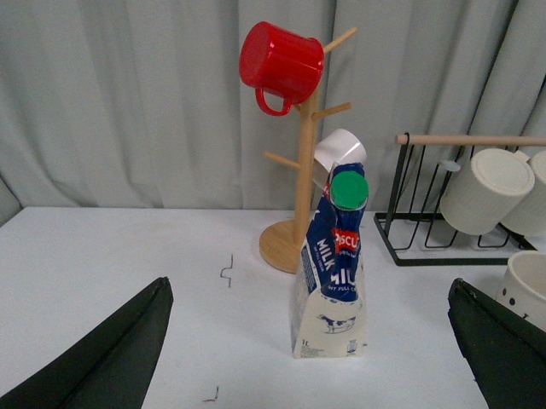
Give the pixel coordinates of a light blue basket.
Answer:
The camera can't see the light blue basket from here.
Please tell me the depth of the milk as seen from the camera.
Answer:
25.8 centimetres.
